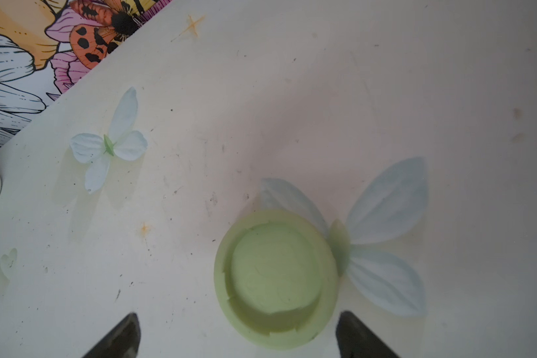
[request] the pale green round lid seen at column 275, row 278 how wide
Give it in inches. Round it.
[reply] It's about 3 inches across.
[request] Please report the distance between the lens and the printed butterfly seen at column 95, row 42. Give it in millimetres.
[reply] Approximately 270 millimetres.
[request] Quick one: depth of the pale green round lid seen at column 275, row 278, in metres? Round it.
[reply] It's about 0.15 metres away.
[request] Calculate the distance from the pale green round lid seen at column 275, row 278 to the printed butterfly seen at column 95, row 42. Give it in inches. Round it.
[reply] Approximately 13 inches.
